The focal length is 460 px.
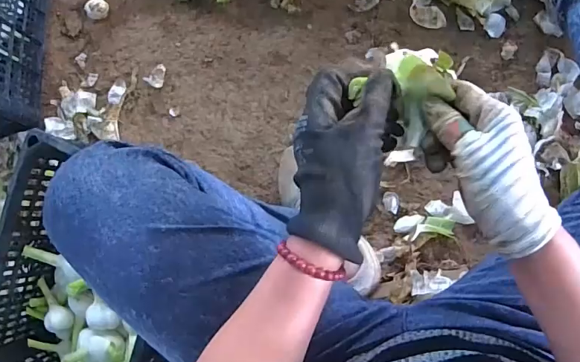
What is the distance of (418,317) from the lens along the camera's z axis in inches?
17.37

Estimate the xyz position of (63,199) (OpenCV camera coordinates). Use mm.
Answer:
(-210, 16, 388)

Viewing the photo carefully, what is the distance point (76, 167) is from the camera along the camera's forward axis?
1.304 feet

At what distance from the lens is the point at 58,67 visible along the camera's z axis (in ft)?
2.85

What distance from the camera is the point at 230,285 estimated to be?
40.8cm

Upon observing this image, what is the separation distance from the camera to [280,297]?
1.110 feet

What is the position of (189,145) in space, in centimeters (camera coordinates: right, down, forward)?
(-18.4, -6.5, 82.4)

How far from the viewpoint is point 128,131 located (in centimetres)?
84.9

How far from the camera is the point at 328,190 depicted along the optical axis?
330 mm

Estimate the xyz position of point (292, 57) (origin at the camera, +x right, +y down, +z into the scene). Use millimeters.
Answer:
(4, -215, 776)

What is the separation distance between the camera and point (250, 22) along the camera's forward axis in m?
0.79

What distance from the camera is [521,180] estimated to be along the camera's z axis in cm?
29.2
